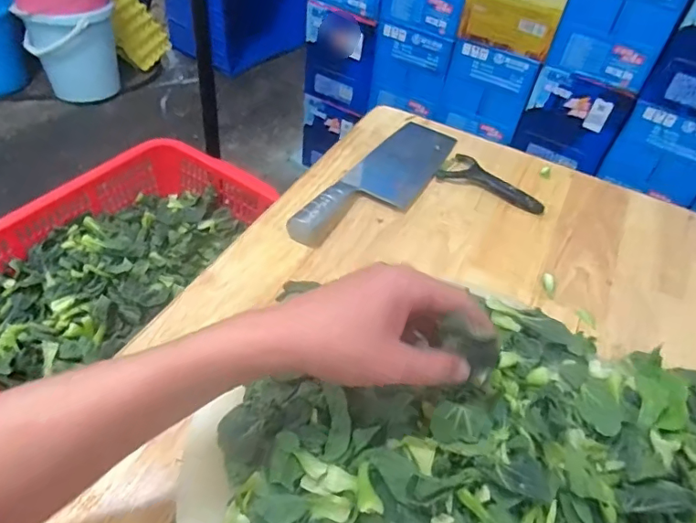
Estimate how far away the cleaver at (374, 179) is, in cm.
66.1
